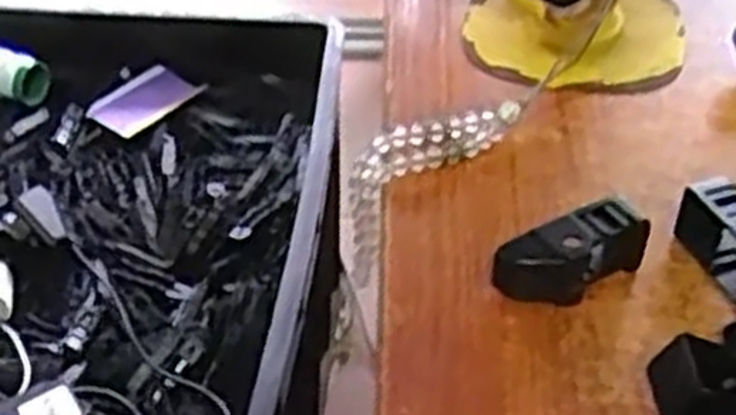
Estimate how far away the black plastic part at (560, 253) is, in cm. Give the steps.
Edges: (499, 293), (647, 220)
Actual size ≈ 5.4 cm
Size in pixels = √((647 - 499)² + (293 - 220)²) = 165 px
Focal length ≈ 1090 px
Distance = focal length × actual size / size in pixels = 1090 × 5.4 / 165 = 35.7 cm
